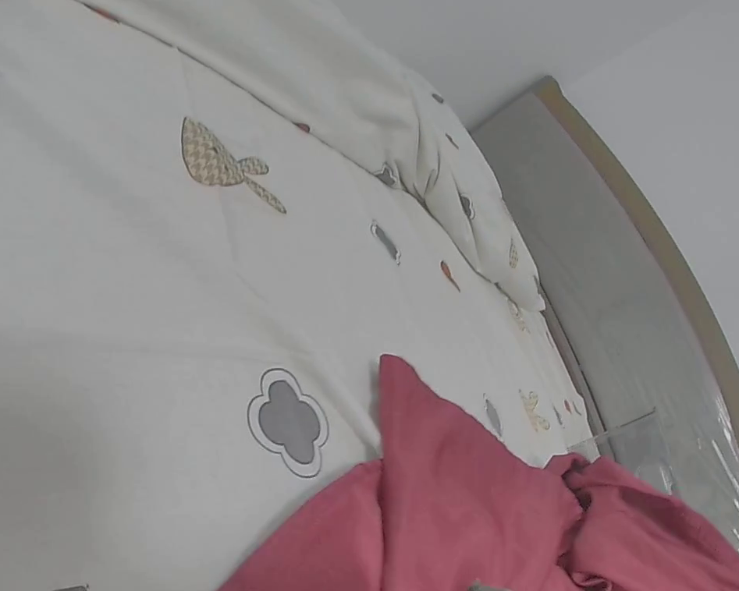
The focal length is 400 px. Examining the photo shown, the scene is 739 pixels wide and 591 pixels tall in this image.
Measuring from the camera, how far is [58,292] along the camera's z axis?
11.3 centimetres

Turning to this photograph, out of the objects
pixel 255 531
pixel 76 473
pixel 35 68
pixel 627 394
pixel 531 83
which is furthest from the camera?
pixel 531 83

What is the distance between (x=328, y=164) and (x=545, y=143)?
1040 mm

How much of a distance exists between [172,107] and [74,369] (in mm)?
205

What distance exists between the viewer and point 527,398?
0.526m

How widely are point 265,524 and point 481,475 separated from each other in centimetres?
14.1

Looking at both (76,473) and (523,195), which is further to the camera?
(523,195)

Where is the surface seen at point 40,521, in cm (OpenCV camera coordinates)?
(-8.4, 5.6, 7.0)

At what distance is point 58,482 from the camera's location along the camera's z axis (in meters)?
0.080

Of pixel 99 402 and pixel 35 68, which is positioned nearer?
pixel 99 402

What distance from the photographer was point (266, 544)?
4.46 inches

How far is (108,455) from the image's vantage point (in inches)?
3.78

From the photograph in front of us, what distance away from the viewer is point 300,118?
395 millimetres

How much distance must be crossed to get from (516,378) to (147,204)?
483 mm

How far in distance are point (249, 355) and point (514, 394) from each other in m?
0.400

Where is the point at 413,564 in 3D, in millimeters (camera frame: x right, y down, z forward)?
(24, 113, 151)

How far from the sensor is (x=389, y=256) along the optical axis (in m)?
0.381

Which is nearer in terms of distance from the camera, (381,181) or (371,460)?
(371,460)

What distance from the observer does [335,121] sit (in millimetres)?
427

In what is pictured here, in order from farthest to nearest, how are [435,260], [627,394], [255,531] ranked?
[627,394] → [435,260] → [255,531]

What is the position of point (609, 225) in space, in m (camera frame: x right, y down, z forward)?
(0.646, -0.207, 1.064)

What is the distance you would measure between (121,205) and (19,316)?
0.076m

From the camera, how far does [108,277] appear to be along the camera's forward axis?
132 millimetres
